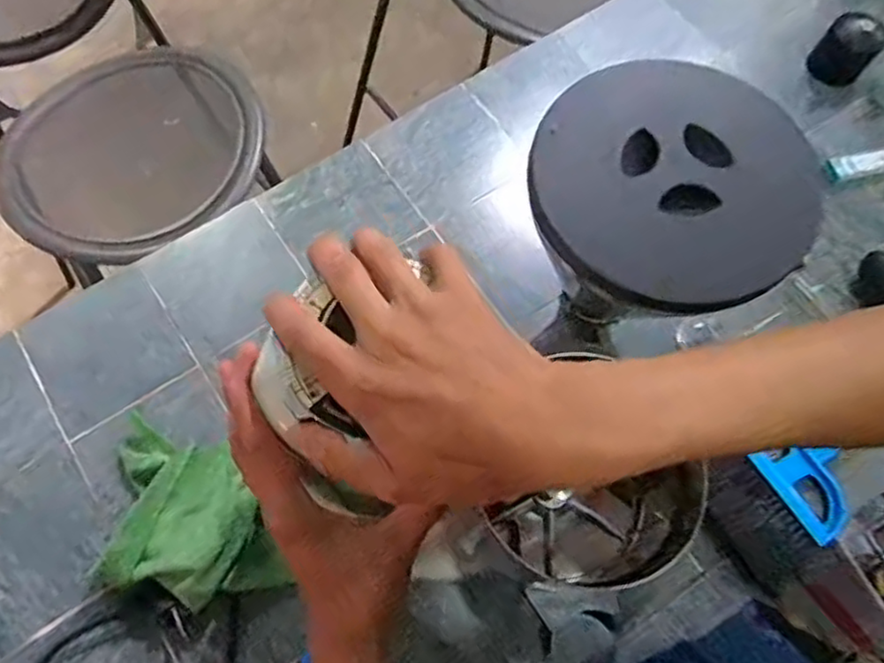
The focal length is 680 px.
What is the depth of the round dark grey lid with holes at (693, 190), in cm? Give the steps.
Endpoints: (527, 189), (825, 189)
True span ≈ 21.3 cm
Span in pixels = 825 - 527 = 298 px
Depth = focal length * true span / span in pixels = 680 * 21.3 / 298 = 48.6 cm
